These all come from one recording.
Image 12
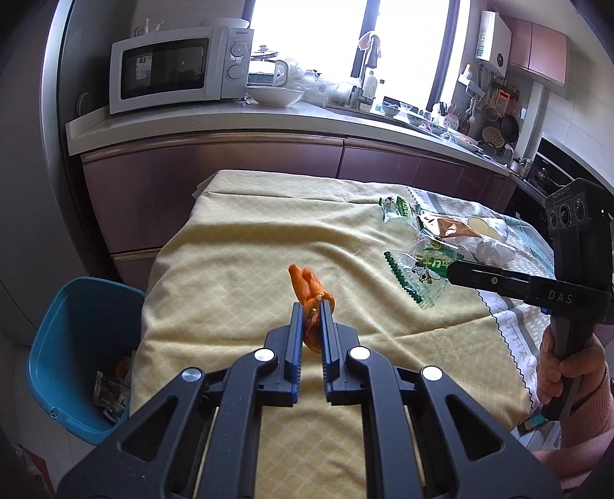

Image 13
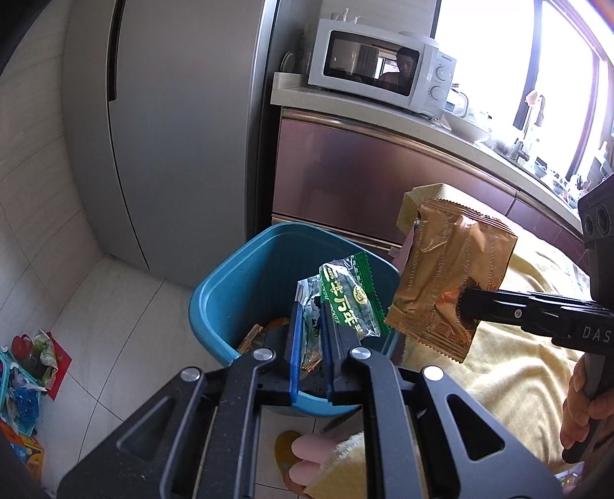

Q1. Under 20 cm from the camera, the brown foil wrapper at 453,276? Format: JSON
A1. {"answer": true}

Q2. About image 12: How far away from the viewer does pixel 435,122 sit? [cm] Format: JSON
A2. {"answer_cm": 135.1}

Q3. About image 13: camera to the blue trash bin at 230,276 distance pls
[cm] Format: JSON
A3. {"answer_cm": 25.0}

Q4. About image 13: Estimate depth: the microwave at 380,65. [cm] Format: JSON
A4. {"answer_cm": 53.8}

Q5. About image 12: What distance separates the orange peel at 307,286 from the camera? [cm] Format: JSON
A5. {"answer_cm": 14.0}

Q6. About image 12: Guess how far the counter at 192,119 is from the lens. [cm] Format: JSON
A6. {"answer_cm": 42.6}

